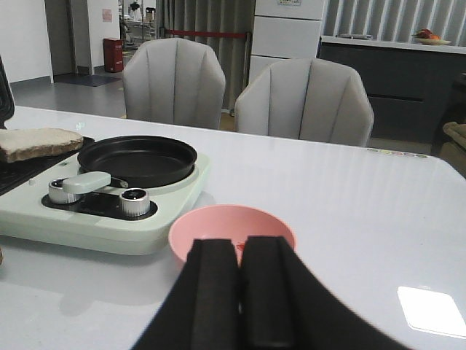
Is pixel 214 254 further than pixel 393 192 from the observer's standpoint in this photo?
No

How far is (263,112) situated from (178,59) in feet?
2.222

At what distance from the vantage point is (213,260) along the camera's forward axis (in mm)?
100

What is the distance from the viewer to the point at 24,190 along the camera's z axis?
427 mm

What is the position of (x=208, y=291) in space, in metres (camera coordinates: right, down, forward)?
(-0.005, 0.030, 0.087)

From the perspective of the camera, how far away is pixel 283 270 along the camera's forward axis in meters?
0.095

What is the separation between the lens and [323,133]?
1285 millimetres

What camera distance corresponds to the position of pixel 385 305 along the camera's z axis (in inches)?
14.80

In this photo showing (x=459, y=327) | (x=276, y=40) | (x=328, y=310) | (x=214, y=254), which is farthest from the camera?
(x=276, y=40)

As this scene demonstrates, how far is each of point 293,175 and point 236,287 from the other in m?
0.602

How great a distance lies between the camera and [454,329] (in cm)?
35.0

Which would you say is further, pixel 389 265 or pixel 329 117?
pixel 329 117

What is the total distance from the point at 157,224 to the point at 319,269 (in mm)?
195

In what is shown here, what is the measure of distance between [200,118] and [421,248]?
4.586ft

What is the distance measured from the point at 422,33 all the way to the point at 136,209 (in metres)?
3.375

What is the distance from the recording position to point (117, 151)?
561mm

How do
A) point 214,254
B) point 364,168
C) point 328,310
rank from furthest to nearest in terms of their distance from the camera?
point 364,168
point 214,254
point 328,310

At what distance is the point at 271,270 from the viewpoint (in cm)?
9.7

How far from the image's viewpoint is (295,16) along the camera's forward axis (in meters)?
2.969

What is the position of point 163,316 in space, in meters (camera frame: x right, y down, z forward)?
(-0.014, 0.031, 0.076)

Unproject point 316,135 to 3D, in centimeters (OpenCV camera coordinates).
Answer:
(31.1, -11.4, 129.9)

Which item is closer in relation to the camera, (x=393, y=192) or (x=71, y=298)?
(x=71, y=298)

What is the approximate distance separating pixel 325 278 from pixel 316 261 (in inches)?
1.24
